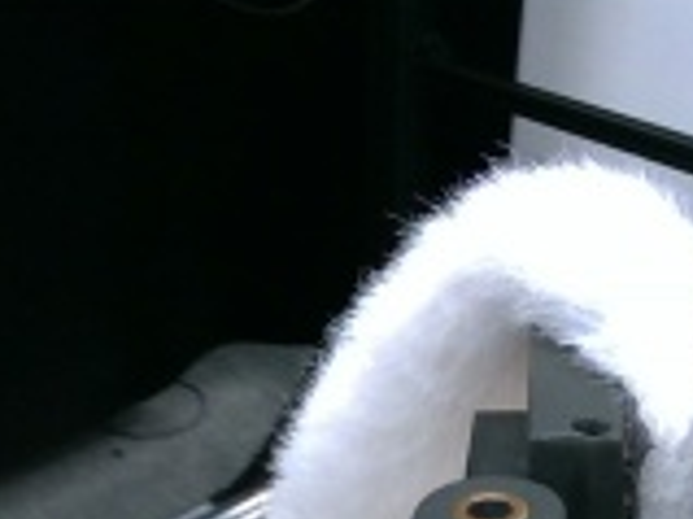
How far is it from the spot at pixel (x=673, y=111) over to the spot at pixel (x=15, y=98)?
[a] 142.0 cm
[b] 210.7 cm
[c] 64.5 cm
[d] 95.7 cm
[d]
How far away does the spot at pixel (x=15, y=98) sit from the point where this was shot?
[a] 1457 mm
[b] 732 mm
[a]
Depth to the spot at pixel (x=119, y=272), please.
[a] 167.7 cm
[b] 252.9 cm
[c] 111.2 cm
[a]
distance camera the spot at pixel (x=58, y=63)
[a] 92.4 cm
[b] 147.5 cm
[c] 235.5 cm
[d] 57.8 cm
[b]
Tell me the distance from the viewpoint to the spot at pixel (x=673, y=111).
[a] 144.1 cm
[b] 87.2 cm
[a]
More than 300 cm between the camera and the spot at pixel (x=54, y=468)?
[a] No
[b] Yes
[a]
